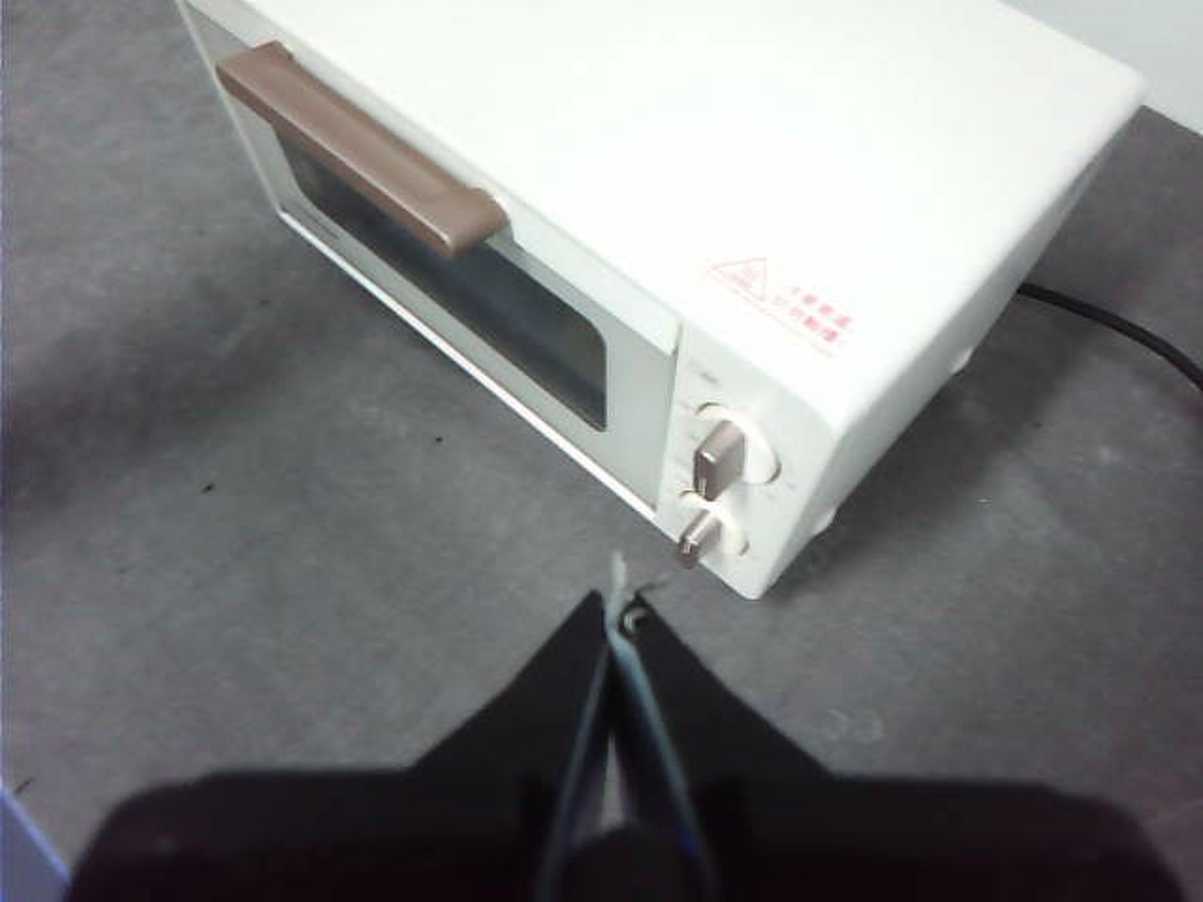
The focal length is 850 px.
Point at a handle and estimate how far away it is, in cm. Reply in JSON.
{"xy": [448, 215], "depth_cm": 29.6}
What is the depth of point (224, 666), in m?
0.41
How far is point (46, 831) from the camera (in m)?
0.38
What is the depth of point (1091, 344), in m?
0.51
